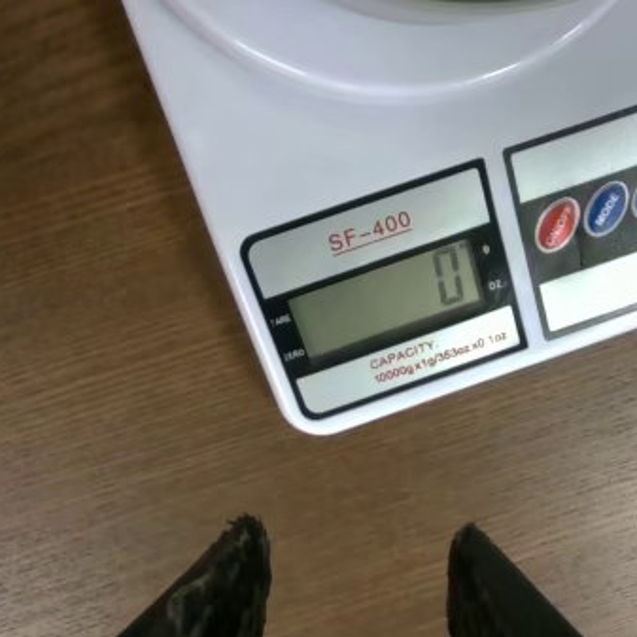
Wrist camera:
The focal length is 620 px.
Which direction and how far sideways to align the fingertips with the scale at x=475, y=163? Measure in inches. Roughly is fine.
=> 1 in to the right
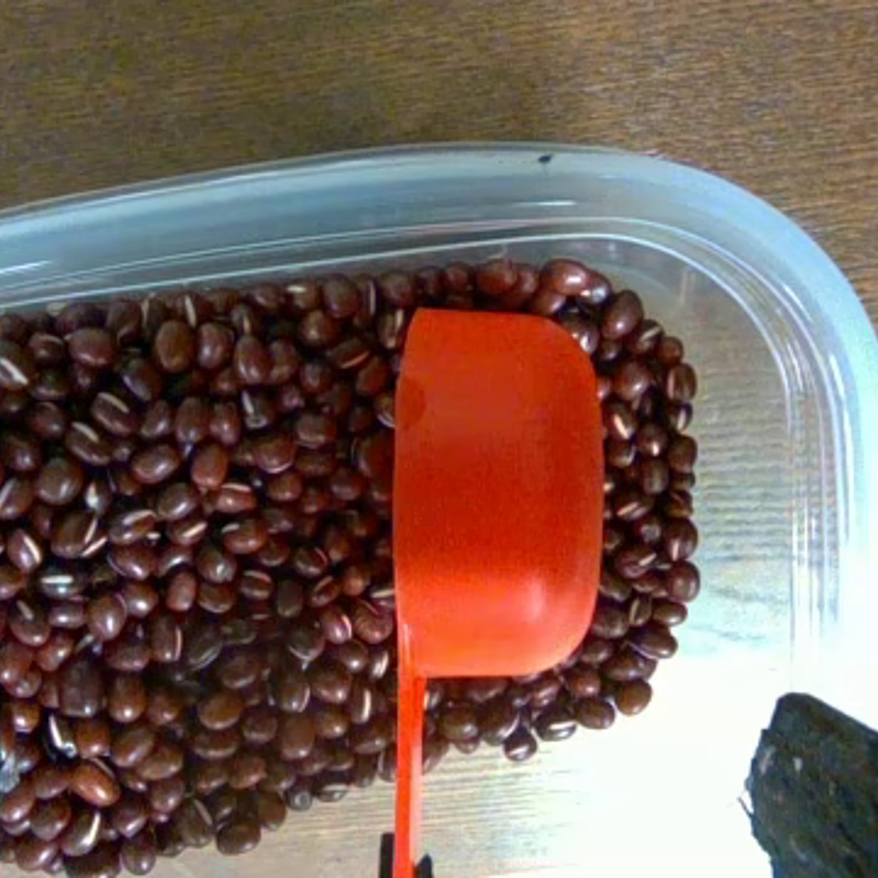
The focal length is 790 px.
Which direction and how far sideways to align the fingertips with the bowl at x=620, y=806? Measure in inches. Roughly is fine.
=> 2 in to the right
